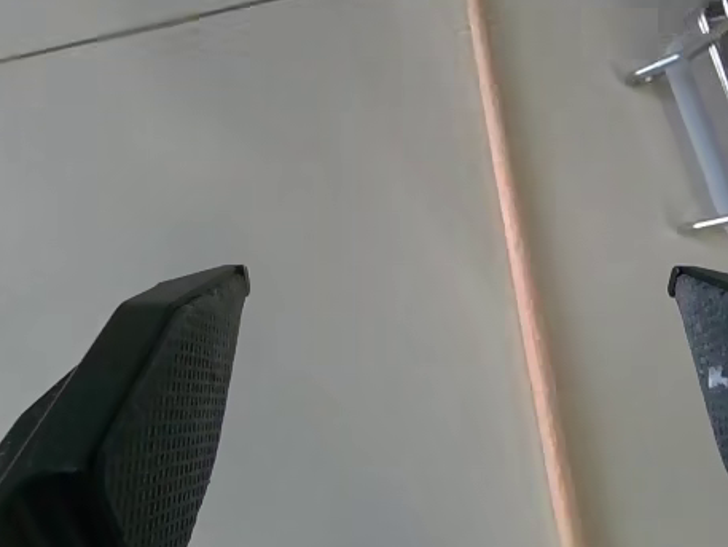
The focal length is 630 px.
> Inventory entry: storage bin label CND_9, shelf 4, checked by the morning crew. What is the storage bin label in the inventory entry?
The storage bin label is CND_9.
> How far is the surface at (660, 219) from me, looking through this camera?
21.0 cm.
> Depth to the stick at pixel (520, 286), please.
19.6 cm.
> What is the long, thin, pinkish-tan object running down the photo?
It looks like a long, thin stick or rod.
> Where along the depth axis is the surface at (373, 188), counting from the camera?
19.5 cm.
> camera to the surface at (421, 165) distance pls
19.9 cm.
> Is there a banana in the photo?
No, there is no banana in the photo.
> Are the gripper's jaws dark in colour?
Yes, the gripper's jaws are dark.
